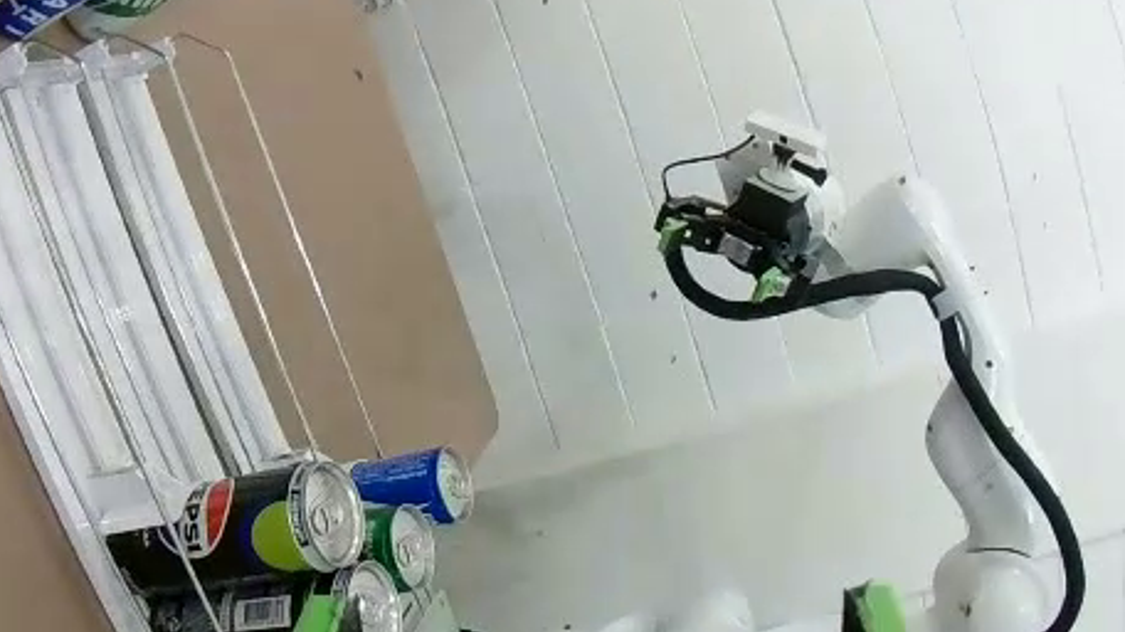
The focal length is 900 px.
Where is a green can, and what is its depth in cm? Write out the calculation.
Position in the image: (403, 549)
Edges: (400, 507), (400, 588)
Span in pixels = 588 - 507 = 81 px
Physical span: about 4.7 cm
Distance = focal length * physical span / span in pixels = 900 * 4.7 / 81 = 52.2 cm
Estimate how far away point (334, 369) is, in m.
0.76
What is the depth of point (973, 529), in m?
0.79
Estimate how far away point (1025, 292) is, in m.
1.66
